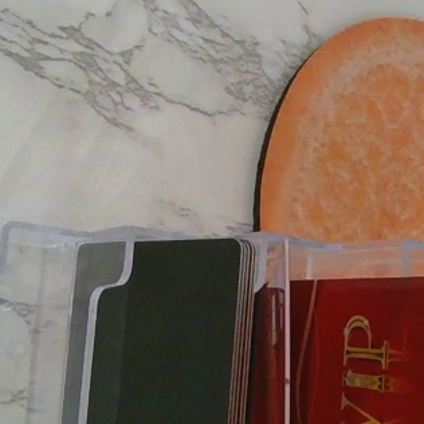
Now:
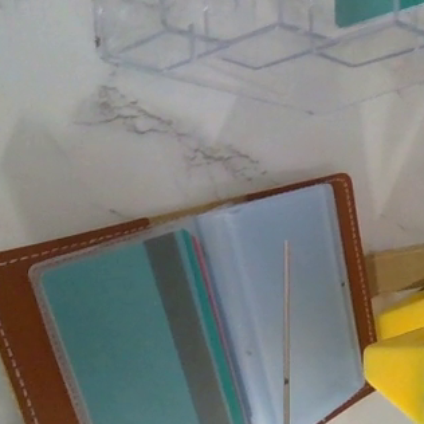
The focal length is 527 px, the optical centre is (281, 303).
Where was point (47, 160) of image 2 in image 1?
out of view
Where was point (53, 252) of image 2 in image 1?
out of view
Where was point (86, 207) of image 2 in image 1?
out of view
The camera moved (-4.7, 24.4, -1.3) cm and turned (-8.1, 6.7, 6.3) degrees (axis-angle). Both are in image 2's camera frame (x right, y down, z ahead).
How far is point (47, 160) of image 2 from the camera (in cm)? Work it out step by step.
Same point in image 1: out of view, so can't triangulate
Estimated depth ≈ 15.6 cm
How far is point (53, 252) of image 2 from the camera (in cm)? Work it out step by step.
Same point in image 1: out of view, so can't triangulate
Estimated depth ≈ 15.0 cm
